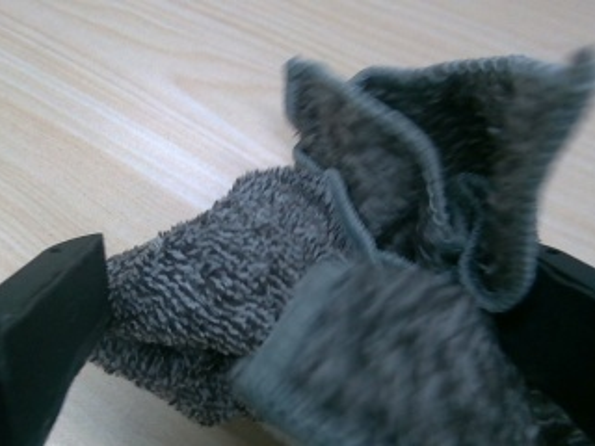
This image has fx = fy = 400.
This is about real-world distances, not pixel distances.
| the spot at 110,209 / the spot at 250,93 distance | 8.6 cm |
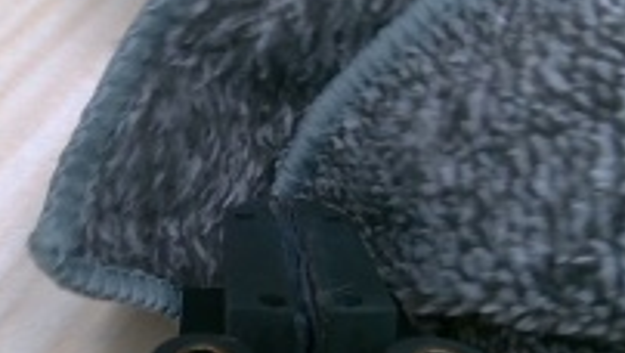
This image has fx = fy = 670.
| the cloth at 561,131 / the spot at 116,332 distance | 7.7 cm |
